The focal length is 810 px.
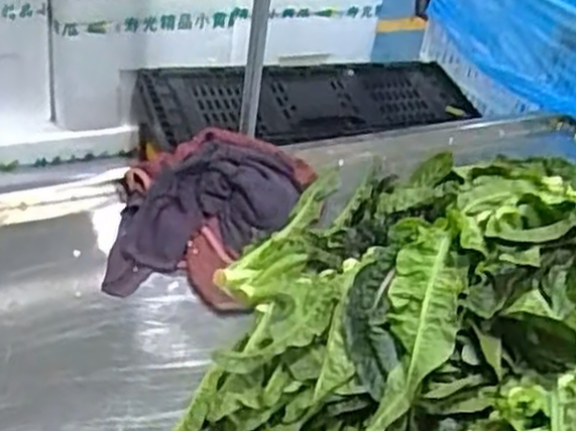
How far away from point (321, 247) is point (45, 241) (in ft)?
1.199

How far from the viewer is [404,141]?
3.551ft

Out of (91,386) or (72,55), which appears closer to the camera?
(91,386)

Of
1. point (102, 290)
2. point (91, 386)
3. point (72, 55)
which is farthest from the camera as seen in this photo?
point (72, 55)

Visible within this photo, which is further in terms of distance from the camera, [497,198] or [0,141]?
[0,141]

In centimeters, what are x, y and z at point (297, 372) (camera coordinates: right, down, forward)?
(0.6, 9.7, 50.1)

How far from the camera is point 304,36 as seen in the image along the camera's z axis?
147.3cm

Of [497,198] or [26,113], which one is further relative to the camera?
[26,113]

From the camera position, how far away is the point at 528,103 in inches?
50.49

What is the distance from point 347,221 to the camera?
0.654 meters

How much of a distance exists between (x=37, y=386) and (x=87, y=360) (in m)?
0.050

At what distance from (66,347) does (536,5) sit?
0.877 m

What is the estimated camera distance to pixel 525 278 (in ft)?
1.540

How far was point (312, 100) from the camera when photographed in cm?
144.0

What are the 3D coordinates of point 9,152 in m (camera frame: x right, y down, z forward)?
(-0.465, -0.105, 1.336)

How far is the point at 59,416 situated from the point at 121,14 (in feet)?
2.624

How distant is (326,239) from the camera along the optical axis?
63.9cm

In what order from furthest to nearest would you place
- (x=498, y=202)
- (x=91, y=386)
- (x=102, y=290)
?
(x=102, y=290) > (x=91, y=386) > (x=498, y=202)

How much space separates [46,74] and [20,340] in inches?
28.71

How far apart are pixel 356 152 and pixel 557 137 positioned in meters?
0.299

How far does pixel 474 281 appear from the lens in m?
0.487

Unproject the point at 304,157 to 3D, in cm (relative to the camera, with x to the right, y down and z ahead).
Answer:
(2.0, -7.3, 101.7)

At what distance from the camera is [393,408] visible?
0.451 m
